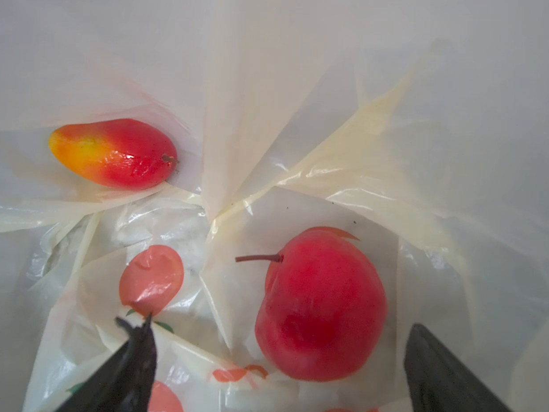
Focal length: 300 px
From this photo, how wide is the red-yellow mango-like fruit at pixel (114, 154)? 4.1cm
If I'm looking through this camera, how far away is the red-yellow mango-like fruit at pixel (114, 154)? 18.3cm
